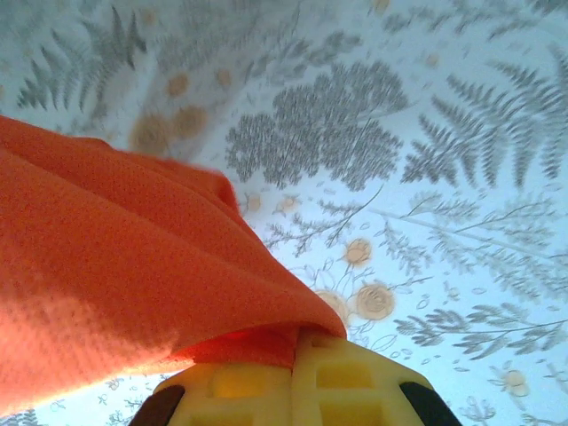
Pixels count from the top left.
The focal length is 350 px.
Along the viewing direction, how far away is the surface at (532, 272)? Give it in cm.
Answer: Looks like 23.9 cm.
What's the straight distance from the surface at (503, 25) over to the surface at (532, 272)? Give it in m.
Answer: Roughly 0.186 m in a straight line.
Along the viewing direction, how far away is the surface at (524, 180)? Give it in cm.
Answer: It's roughly 24.7 cm from the lens.
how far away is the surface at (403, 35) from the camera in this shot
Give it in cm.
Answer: Depth: 27.8 cm.
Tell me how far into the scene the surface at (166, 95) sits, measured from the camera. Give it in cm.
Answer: Maybe 31.9 cm.
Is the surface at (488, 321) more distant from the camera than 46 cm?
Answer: No.
